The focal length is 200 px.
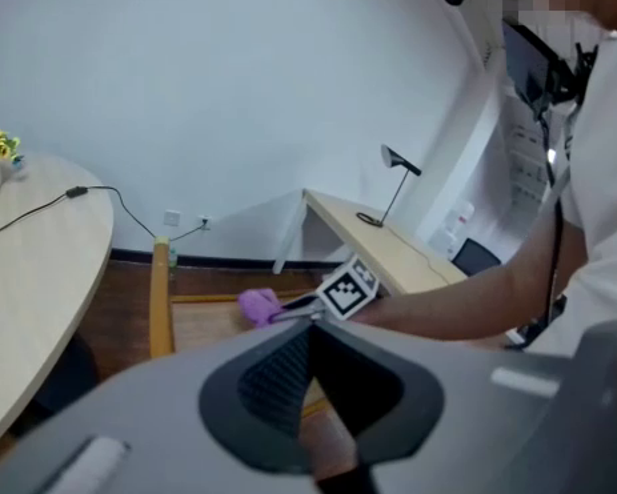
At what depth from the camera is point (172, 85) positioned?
23.99 inches

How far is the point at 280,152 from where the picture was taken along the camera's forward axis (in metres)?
1.05

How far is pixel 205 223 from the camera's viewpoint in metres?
1.11

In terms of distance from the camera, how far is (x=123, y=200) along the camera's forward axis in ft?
2.64

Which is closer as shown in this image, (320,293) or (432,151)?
(320,293)

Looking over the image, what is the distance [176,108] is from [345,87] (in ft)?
3.05

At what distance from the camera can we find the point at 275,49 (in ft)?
2.26

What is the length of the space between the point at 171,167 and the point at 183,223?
341 millimetres

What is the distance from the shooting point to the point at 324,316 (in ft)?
1.09

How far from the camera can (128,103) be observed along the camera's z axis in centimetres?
55.6

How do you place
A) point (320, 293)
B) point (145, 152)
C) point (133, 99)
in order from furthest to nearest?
point (145, 152)
point (133, 99)
point (320, 293)

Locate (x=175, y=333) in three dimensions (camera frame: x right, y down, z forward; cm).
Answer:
(-25.1, 17.3, 33.3)

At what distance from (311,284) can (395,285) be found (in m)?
1.00

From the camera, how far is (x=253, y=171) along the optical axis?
105.2 cm

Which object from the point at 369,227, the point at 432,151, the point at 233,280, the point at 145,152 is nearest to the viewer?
the point at 145,152

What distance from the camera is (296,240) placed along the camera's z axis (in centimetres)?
152.1

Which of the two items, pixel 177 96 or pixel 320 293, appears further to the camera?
pixel 177 96

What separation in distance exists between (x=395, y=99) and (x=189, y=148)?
1.36 m

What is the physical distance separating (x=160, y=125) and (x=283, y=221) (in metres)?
0.93

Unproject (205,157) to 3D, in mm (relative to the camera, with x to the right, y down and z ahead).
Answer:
(-526, -450, 890)

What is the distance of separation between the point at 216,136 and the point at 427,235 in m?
2.21

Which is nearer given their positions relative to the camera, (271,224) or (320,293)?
(320,293)

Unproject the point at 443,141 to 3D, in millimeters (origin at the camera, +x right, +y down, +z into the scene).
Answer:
(1335, -987, 1604)
